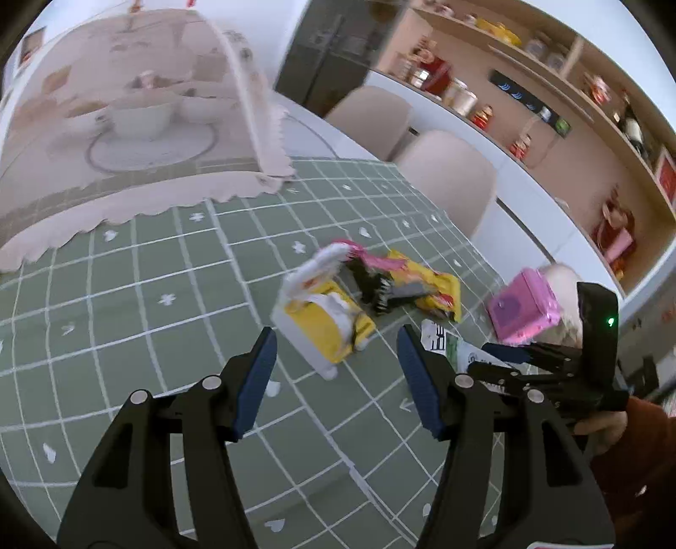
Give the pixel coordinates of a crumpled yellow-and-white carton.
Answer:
(326, 321)

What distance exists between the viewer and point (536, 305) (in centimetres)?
25.4

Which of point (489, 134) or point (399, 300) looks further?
point (489, 134)

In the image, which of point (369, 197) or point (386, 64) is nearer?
point (369, 197)

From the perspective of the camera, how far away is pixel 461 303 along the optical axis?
1.073 feet

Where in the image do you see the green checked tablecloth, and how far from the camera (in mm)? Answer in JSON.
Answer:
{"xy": [169, 338], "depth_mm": 161}

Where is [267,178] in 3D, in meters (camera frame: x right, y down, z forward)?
(-0.090, -0.122, 0.323)

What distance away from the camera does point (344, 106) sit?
103.3 centimetres

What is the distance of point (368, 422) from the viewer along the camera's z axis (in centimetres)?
18.1

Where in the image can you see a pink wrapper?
(371, 258)

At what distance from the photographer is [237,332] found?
188 mm

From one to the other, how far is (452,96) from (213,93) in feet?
3.891

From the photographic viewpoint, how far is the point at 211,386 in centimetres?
7.0

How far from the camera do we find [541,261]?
2.772ft

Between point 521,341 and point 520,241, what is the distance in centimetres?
80.6

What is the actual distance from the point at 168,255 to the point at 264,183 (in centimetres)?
16.5

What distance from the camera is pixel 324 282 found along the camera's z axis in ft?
0.699

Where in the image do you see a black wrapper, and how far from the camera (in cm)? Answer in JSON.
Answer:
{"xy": [377, 287], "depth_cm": 25.1}

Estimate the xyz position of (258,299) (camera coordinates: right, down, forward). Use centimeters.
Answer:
(-6.5, 2.5, 21.5)

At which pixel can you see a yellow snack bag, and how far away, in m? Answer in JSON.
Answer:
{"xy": [435, 291], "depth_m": 0.298}

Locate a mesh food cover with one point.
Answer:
[126,127]

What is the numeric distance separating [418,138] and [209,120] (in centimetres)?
73.3

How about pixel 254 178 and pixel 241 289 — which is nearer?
pixel 241 289
